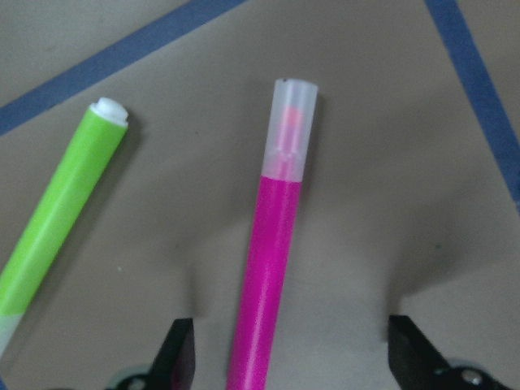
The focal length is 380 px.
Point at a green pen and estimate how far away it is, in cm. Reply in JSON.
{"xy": [61, 211], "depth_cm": 14.5}
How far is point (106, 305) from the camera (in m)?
0.161
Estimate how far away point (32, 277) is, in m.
0.151
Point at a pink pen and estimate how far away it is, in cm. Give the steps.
Position in the image: (273, 268)
Edges: (251, 233), (291, 239)
Span in the image = sqrt((291 - 251)^2 + (239 - 233)^2) = 40 px
Real span ≈ 1.5 cm
Depth = focal length * real span / span in the image = 380 * 1.5 / 40 = 14.2 cm
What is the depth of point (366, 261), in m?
0.148
